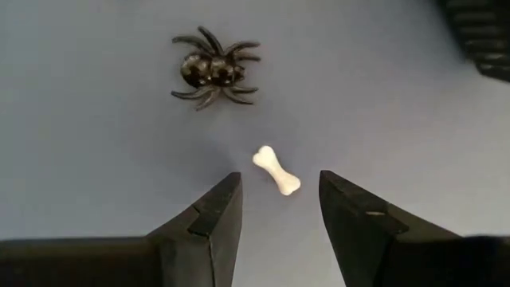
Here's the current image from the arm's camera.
[request] How far must the end effector travel sideways and vertically to aim directly at the small white bone?
[reply] The lateral and vertical move bringing the gripper in line with the small white bone is 0.5 centimeters to the left and 1.1 centimeters up.
[request] the dark spider relative to the jaws, all three axes please
[reply] Getting the fingertips onto the dark spider requires moving 2.6 centimeters to the left, 4.7 centimeters up and 0.2 centimeters forward.
[request] How far in front of the end effector tip, along its axis, is the small white bone?
[reply] The approach-axis offset between the TCP and the small white bone is 0.5 centimeters.
